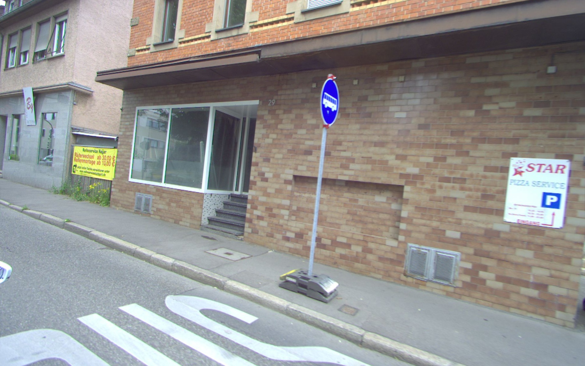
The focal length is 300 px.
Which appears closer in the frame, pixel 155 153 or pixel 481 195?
pixel 481 195

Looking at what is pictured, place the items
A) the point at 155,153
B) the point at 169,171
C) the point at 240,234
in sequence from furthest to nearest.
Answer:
the point at 155,153
the point at 169,171
the point at 240,234

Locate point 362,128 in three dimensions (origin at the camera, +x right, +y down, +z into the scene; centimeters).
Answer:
(125, -111, 551)

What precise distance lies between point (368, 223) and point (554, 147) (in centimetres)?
286

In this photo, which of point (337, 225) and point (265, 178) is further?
point (265, 178)

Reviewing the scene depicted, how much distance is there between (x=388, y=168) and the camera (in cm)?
523

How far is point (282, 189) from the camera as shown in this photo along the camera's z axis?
6311 mm

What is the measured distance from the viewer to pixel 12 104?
1404 cm

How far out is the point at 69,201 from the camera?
996 centimetres

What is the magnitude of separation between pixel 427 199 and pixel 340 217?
160cm

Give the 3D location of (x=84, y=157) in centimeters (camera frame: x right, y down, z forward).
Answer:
(-756, -116, 1085)

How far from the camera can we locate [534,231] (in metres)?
4.21

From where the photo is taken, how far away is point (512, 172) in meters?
4.38

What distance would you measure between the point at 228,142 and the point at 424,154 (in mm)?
5067

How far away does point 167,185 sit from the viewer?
822 cm

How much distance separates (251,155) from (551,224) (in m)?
6.48

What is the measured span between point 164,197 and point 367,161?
18.6 ft

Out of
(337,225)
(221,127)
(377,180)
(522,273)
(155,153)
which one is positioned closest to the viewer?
(522,273)

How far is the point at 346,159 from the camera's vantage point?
559 cm

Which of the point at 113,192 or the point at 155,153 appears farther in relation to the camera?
the point at 155,153

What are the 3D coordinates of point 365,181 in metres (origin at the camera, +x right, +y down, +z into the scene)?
(1.29, -0.18, 5.44)

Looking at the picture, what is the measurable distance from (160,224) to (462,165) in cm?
682

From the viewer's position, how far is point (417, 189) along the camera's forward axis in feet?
16.3
